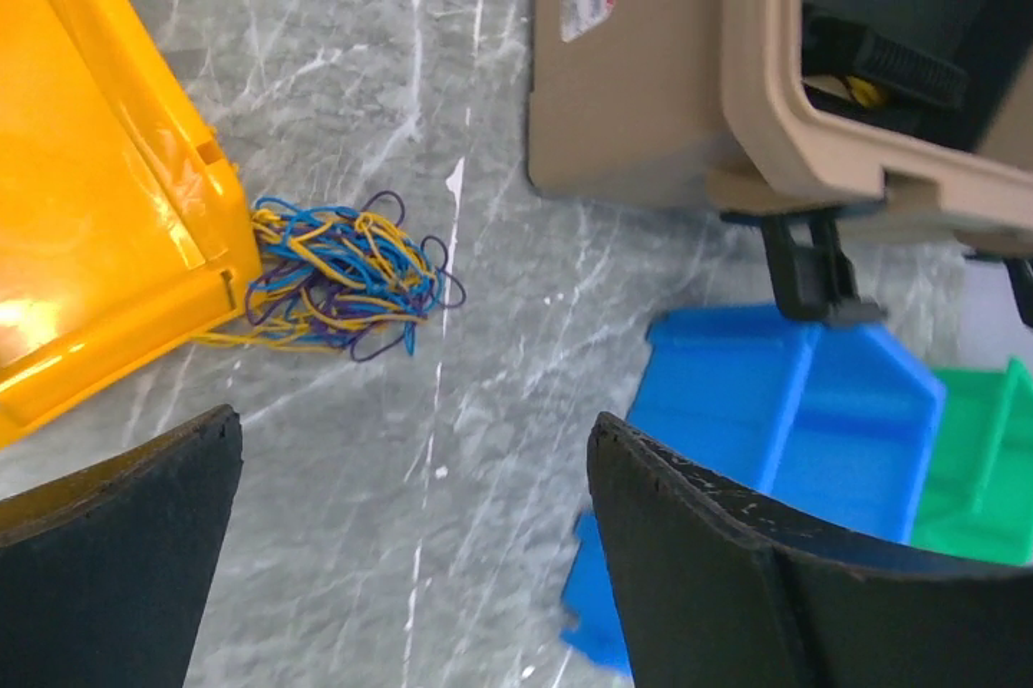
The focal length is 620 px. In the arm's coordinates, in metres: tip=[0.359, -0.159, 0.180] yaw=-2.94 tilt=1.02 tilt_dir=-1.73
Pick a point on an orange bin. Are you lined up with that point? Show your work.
Orange bin: pixel (45, 250)
Going straight down, the gripper lands at: (250, 393)
Gap right in the picture ≈ -0.086 m
Gap up in the picture ≈ 0.059 m
Picture right, in the arm's axes = (cos(yaw), sin(yaw)) = (cos(-2.94), sin(-2.94)) = (-0.980, -0.200)
Picture up, in the arm's axes = (-sin(yaw), cos(yaw)) = (0.200, -0.980)
Move = gap right × picture right + gap up × picture up = -0.086 × (-0.980, -0.200) + 0.059 × (0.200, -0.980) = (0.096, -0.041) m
Goal = tip + move = (0.359, -0.159) + (0.096, -0.041) = (0.455, -0.200) m
Distance to move = √(0.096² + (-0.041)²) = 0.104 m
Lined up (within 0.02 m)? 0.104 ≥ 0.02, so no
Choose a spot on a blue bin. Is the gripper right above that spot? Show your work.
Blue bin: pixel (729, 404)
Going straight down, the gripper lands at: (250, 393)
Gap right in the picture ≈ 0.245 m
Gap up in the picture ≈ -0.005 m
Picture right, in the arm's axes = (cos(yaw), sin(yaw)) = (cos(-2.94), sin(-2.94)) = (-0.980, -0.200)
Picture up, in the arm's axes = (-sin(yaw), cos(yaw)) = (0.200, -0.980)
Move = gap right × picture right + gap up × picture up = 0.245 × (-0.980, -0.200) + (-0.005) × (0.200, -0.980) = (-0.241, -0.044) m
Goal = tip + move = (0.359, -0.159) + (-0.241, -0.044) = (0.118, -0.203) m
Distance to move = √((-0.241)² + (-0.044)²) = 0.245 m
Lined up (within 0.02 m)? 0.245 ≥ 0.02, so no
